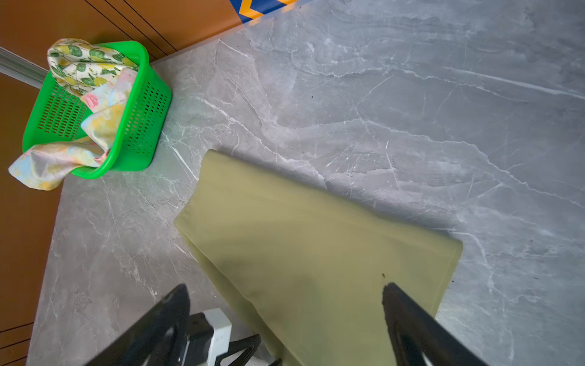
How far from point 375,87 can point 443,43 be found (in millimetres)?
106

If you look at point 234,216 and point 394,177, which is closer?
point 394,177

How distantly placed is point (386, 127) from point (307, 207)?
0.161 m

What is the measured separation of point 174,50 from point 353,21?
45.8cm

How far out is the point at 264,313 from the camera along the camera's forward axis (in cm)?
30.3

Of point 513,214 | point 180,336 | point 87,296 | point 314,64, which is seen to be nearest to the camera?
point 180,336

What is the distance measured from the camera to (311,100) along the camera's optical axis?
0.353 m

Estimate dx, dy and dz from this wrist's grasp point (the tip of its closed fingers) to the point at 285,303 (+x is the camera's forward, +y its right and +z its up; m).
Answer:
(0.202, 0.001, -0.120)

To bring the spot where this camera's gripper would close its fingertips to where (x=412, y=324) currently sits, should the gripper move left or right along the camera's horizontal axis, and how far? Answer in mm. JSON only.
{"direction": "right", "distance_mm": 46}

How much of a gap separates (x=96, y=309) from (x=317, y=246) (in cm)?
50.1

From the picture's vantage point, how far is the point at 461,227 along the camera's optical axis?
0.247m

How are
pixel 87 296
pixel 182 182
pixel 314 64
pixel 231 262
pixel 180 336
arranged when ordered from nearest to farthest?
1. pixel 180 336
2. pixel 231 262
3. pixel 314 64
4. pixel 182 182
5. pixel 87 296

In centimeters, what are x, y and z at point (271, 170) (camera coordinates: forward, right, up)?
(35.3, -2.5, 1.1)

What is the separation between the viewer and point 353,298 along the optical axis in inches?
10.54

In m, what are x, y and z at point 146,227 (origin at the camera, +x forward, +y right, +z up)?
(0.430, -0.292, -0.099)

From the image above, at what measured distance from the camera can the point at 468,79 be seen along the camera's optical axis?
0.907 feet

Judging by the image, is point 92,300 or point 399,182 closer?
point 399,182

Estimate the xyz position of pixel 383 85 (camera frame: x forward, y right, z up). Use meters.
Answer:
(0.315, 0.151, 0.132)

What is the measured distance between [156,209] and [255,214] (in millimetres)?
236

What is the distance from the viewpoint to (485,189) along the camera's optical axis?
24.7 cm

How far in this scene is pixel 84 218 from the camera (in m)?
0.512

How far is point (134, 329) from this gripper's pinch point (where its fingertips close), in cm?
5.6

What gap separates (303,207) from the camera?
313mm

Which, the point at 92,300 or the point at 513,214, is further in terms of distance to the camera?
the point at 92,300

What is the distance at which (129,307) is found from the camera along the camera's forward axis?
404 millimetres

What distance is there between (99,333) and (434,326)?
24.06 inches

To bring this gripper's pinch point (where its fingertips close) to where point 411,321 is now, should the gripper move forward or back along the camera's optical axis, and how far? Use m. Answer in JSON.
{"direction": "back", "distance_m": 0.021}
